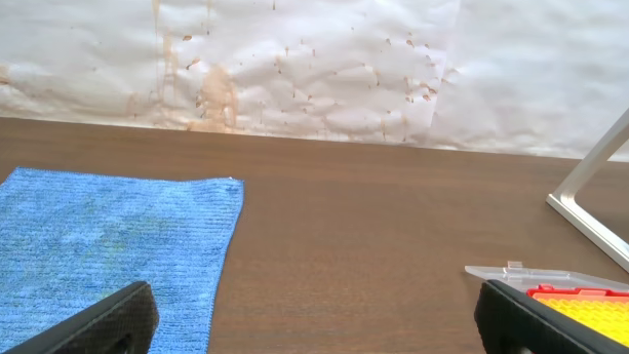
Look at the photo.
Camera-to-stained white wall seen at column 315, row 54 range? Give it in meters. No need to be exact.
0.56 m
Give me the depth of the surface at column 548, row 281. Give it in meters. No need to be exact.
0.35 m
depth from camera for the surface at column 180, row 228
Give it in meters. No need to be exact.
0.36 m
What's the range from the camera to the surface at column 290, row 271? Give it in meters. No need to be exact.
0.34 m
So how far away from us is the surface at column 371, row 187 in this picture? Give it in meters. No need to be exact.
0.50 m
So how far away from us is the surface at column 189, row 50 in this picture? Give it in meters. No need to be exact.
0.54 m
